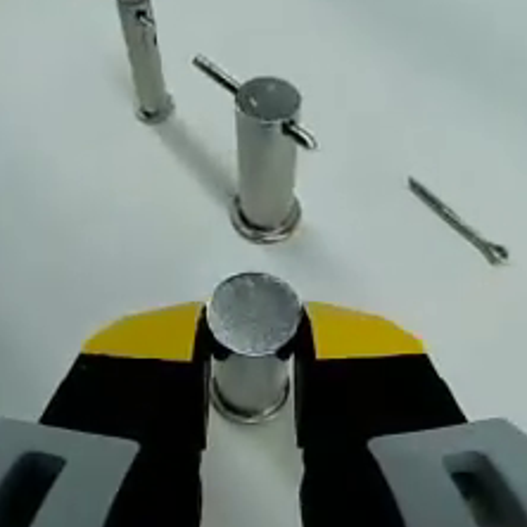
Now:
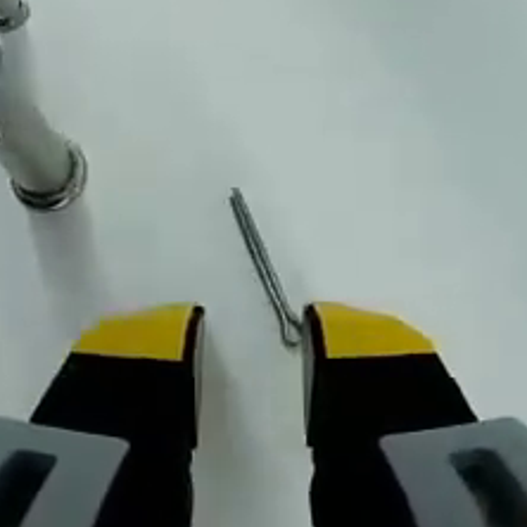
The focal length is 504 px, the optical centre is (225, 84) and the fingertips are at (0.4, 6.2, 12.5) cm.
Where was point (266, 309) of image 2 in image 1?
[473, 250]
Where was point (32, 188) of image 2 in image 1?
[266, 225]
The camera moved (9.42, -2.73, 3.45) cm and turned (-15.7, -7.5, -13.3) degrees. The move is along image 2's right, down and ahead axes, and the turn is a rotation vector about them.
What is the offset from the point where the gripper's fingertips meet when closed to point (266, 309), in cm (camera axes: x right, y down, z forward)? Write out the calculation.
Same point in image 1: (473, 250)
Lens distortion: too large to triangulate
Depth by eye: about 14.0 cm
Right of the camera: about 1.2 cm
Down from the camera: about 6.8 cm
From the fingertips = (right, down, depth) - fingertips = (1.2, 6.8, 14.0) - (0.4, 6.2, 12.5) = (0.8, 0.6, 1.5) cm
Between the fingers? maybe
